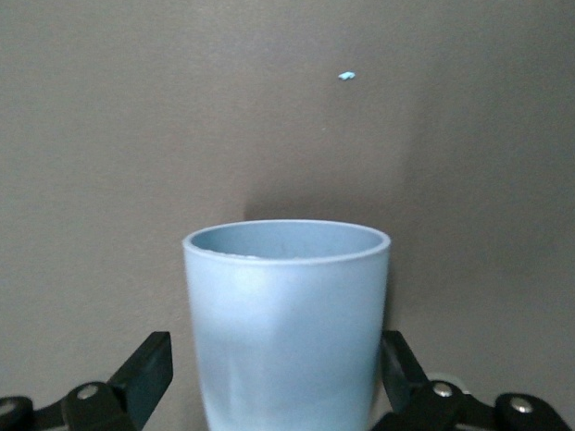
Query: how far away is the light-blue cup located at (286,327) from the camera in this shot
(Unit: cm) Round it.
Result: From the lens, the light-blue cup located at (286,327) is about 12 cm away.
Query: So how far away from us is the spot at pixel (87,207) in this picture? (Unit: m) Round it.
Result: The estimated depth of the spot at pixel (87,207) from the camera is 0.19 m.
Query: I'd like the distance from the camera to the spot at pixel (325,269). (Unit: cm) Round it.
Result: Measured from the camera, the spot at pixel (325,269) is 11 cm away.
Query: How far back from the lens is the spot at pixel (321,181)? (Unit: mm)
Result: The range from the camera to the spot at pixel (321,181) is 180 mm.
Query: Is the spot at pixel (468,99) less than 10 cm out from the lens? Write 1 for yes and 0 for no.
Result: 0
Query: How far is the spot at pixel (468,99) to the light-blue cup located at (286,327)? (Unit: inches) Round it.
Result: Measured in 3D, the distance from the spot at pixel (468,99) to the light-blue cup located at (286,327) is 6 in.
